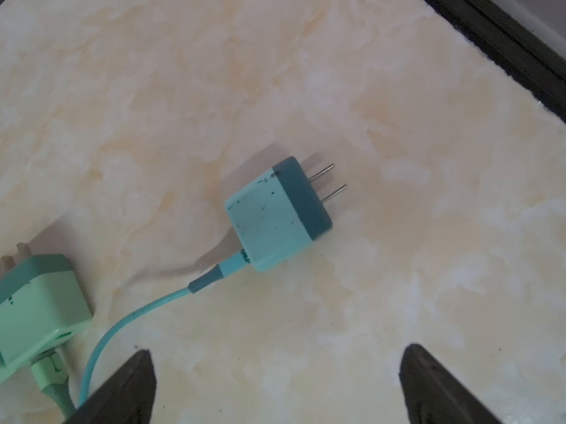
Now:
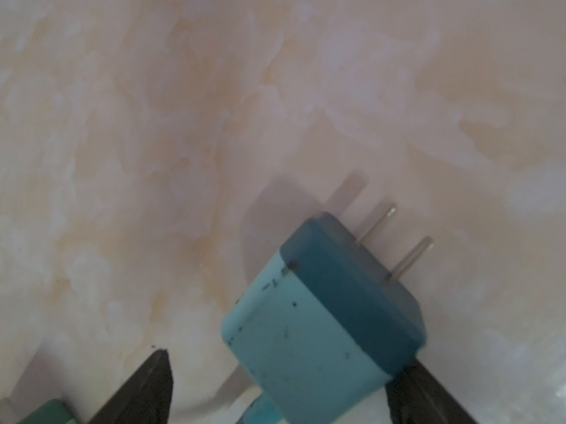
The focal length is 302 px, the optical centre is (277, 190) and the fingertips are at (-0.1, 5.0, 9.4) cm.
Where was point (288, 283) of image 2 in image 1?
[272, 182]
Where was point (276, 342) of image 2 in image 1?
[256, 211]
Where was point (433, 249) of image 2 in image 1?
[345, 190]
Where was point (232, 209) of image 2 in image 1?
[236, 148]
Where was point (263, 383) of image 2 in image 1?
[241, 233]
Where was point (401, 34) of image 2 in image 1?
[349, 80]
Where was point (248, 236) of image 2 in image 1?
[245, 169]
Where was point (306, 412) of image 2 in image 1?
[263, 252]
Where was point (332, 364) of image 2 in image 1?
[283, 226]
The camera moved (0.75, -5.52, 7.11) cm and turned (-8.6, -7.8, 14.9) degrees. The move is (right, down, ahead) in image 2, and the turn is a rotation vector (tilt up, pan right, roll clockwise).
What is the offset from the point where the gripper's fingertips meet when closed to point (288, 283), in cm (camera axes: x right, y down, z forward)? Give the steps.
In image 1: (272, 182)
Lens distortion: small
Without the rotation = (272, 182) rotated by (8.6, 7.8, -14.9) degrees = (305, 133)
Shift in y = 133 - 283 = -150 px
Pixels from centre = 133 - 190 = -57 px
Depth = (focal length · move down - pixels from centre · move ahead) / shift = (302 · (-5.52) - (-57) · 7.11) / (-150) = (-1667.04 - (-405.27)) / (-150) = -1261.77 / (-150) = 8.4 cm
Right of the camera ≈ 0.3 cm
Down from the camera ≈ 2.4 cm
From the fingertips = (right, down, depth) - fingertips = (0.3, 2.4, 8.4) - (-0.1, 5.0, 9.4) = (0.4, -2.6, -1.0) cm
Between the fingers? no
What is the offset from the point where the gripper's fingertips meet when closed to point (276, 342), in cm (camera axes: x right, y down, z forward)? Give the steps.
In image 1: (256, 211)
Lens distortion: small
Without the rotation = (256, 211) rotated by (8.6, 7.8, -14.9) degrees = (297, 165)
Shift in y = 165 - 342 = -177 px
Pixels from centre = 165 - 190 = -25 px
Depth = (focal length · move down - pixels from centre · move ahead) / shift = (302 · (-5.52) - (-25) · 7.11) / (-177) = (-1667.04 - (-177.75)) / (-177) = -1489.29 / (-177) = 8.4 cm
Right of the camera ≈ 0.0 cm
Down from the camera ≈ 4.0 cm
From the fingertips = (right, down, depth) - fingertips = (0.0, 4.0, 8.4) - (-0.1, 5.0, 9.4) = (0.1, -1.0, -1.0) cm
Between the fingers? maybe
